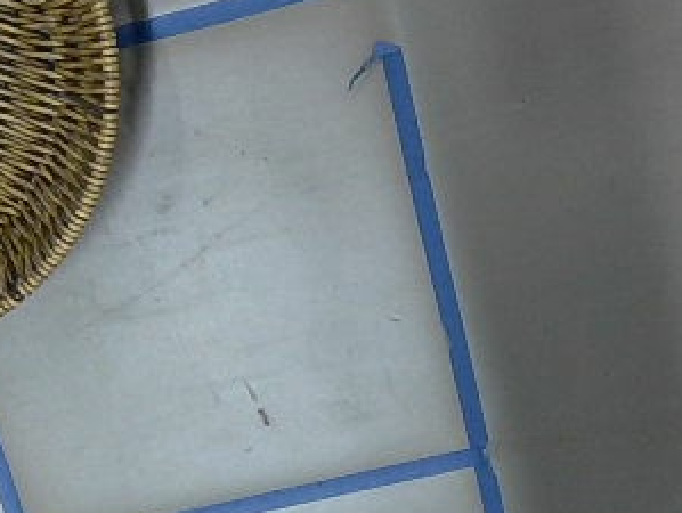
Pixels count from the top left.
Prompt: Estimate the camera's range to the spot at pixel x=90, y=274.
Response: 20.6 in

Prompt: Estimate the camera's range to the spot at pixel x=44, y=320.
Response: 20.8 in

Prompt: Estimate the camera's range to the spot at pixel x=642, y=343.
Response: 20.5 in

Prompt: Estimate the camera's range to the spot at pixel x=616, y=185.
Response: 19.8 in

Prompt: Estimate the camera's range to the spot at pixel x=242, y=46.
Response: 19.4 in

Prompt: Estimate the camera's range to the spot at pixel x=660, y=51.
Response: 19.2 in

